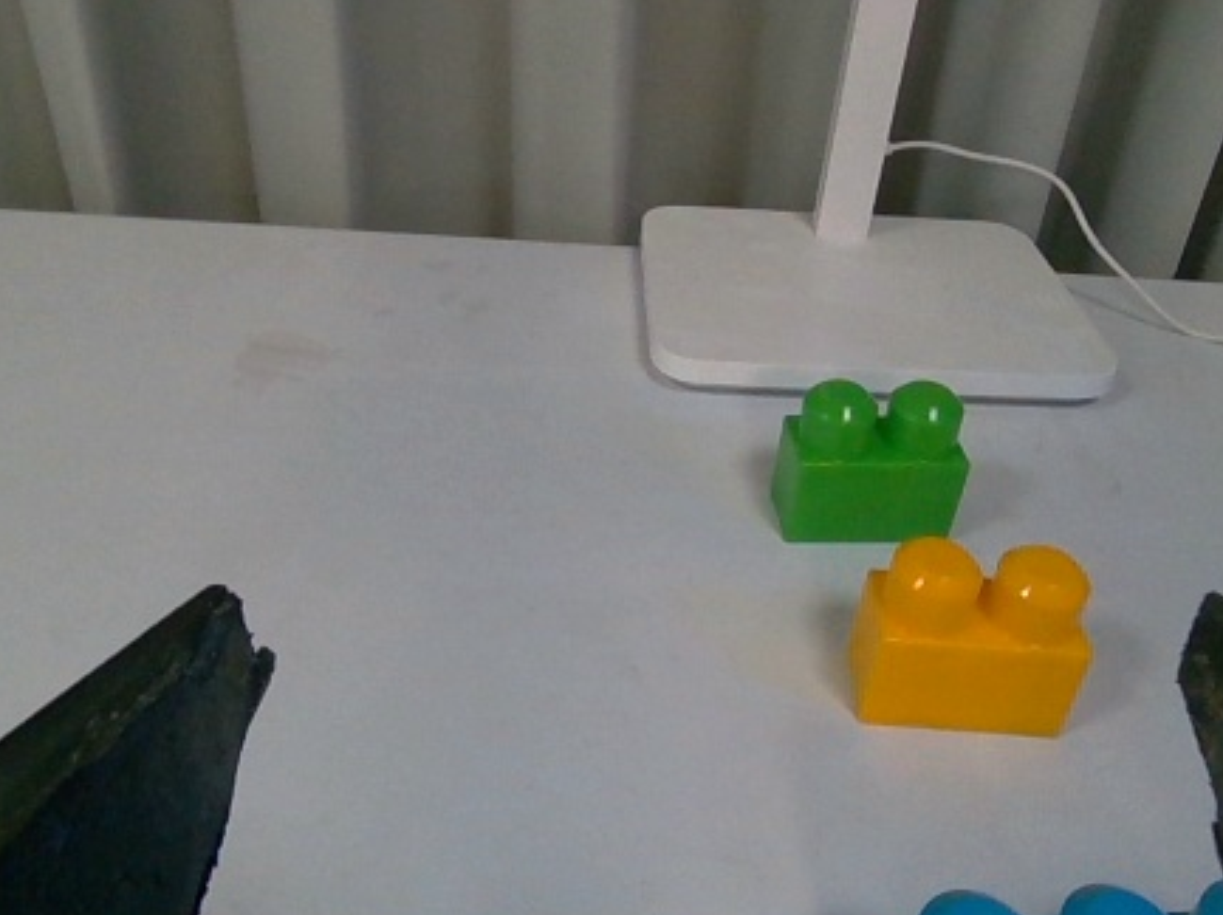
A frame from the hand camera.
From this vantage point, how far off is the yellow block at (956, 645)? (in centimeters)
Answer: 32.9cm
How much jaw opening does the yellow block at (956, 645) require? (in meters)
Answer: 0.068m
